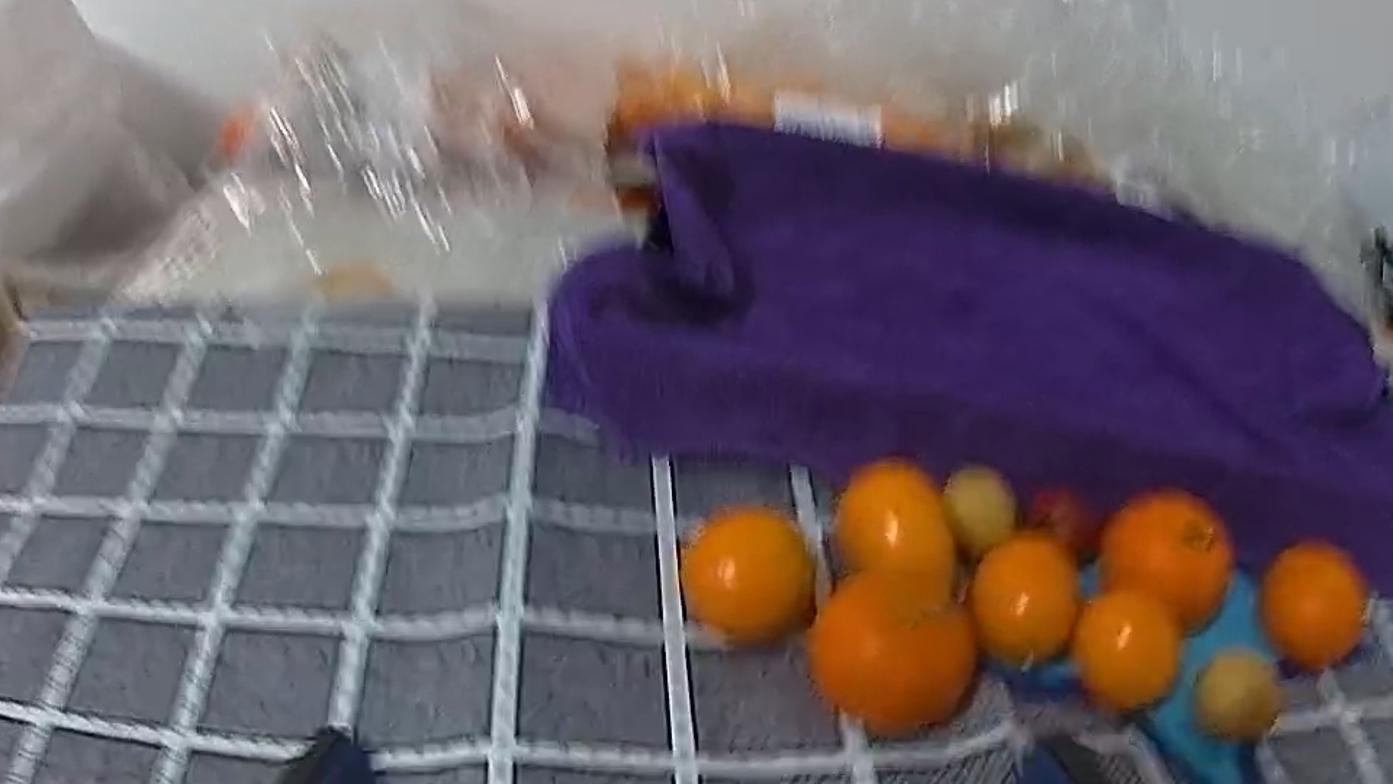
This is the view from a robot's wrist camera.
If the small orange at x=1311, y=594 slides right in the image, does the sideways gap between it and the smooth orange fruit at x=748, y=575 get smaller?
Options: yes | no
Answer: no
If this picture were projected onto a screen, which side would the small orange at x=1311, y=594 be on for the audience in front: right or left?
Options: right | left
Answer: right
